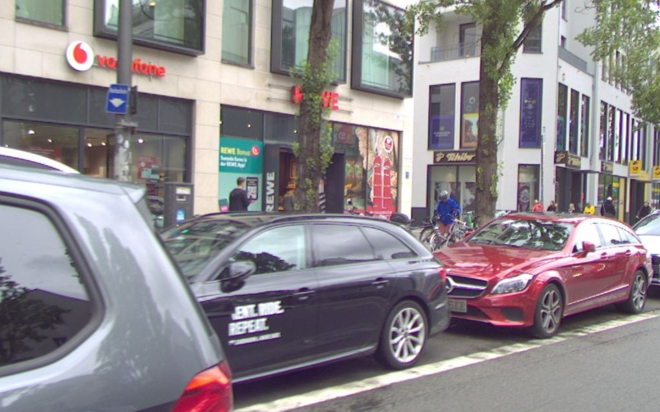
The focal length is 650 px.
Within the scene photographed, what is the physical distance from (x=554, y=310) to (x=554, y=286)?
297 mm

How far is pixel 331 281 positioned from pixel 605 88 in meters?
39.6

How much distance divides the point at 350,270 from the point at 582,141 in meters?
35.4

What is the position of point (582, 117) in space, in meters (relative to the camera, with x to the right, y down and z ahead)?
(14.42, -4.86, 37.82)

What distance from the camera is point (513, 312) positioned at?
7.46 meters

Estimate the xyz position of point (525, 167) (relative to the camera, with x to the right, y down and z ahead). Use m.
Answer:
(10.23, -1.92, 34.60)

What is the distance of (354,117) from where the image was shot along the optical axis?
22765 millimetres

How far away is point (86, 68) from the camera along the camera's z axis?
15.5m

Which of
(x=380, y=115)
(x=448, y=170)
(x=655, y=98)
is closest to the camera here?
(x=380, y=115)

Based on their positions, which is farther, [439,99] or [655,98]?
[439,99]

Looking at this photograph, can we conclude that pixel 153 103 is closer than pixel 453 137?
Yes

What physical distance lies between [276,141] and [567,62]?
2165 centimetres

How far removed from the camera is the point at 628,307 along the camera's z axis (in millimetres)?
9814

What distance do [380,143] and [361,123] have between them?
1310 mm

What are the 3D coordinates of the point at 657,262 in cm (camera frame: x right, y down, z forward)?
(501, 83, 1018)

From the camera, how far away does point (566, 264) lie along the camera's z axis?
8.01 m

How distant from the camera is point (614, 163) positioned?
138 ft

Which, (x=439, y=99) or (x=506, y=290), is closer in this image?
(x=506, y=290)

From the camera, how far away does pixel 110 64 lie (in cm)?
1591

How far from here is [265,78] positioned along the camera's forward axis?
64.7 feet

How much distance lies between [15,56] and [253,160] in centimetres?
744

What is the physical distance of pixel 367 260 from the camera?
19.0 feet

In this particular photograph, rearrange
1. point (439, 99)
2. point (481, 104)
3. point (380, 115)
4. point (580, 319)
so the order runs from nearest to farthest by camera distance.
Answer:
point (580, 319), point (481, 104), point (380, 115), point (439, 99)
